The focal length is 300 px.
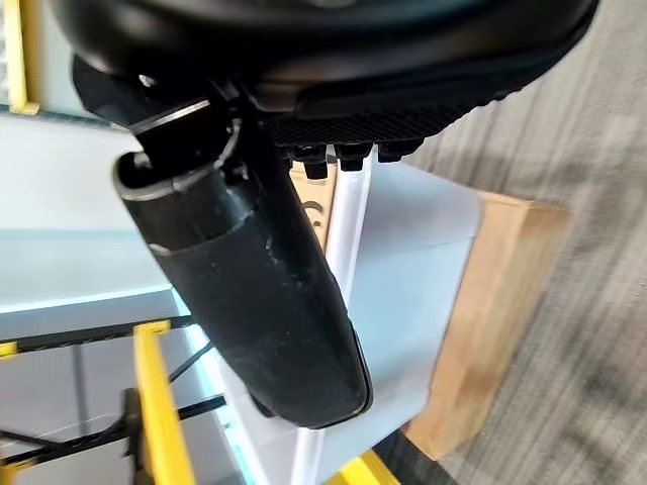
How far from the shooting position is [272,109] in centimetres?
6.0

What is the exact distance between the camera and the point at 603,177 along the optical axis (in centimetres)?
50.1

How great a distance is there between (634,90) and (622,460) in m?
0.600

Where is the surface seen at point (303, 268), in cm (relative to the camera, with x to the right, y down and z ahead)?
(-0.5, 0.4, 7.8)

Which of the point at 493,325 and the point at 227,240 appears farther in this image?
the point at 493,325

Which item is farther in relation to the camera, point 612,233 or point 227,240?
point 612,233

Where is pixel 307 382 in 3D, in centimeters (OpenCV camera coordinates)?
(-0.4, 3.9, 9.1)

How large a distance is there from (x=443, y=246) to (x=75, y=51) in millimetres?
513

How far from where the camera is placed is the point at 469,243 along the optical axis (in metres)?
0.538

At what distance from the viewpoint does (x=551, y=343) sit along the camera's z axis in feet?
1.880

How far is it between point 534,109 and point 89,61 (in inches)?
28.24

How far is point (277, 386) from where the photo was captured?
89 mm

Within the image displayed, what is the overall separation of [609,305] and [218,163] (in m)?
0.676

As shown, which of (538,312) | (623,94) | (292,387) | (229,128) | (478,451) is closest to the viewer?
(229,128)

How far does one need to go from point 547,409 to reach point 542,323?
0.166 metres

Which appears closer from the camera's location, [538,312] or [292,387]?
[292,387]

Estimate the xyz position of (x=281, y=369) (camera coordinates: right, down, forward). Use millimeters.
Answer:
(-12, 33, 85)

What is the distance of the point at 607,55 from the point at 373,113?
672 mm

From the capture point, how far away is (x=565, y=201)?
0.544 meters

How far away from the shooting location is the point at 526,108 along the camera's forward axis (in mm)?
580

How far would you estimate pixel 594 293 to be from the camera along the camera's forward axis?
520 millimetres

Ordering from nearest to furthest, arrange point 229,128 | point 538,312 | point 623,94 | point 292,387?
point 229,128
point 292,387
point 623,94
point 538,312

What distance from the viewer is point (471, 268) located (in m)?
0.540
